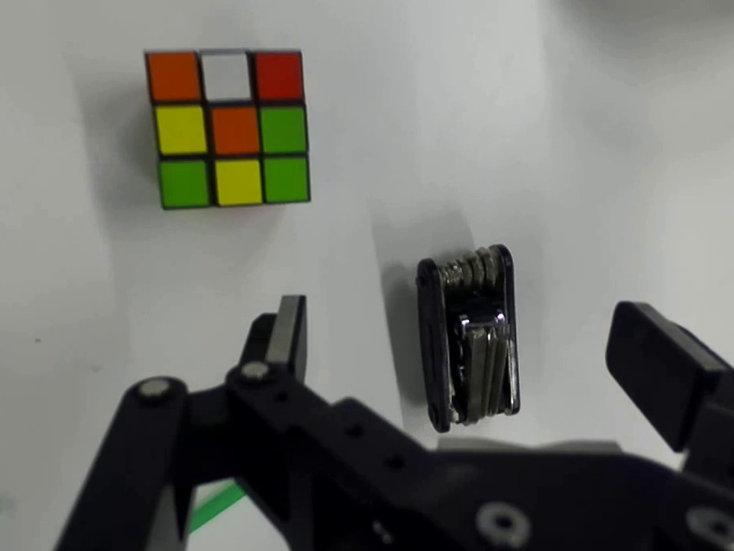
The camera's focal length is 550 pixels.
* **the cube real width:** 5.2 cm
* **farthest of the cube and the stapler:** The stapler
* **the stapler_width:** 4.4 cm
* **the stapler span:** 8.3 cm
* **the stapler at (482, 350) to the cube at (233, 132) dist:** 14.4 cm
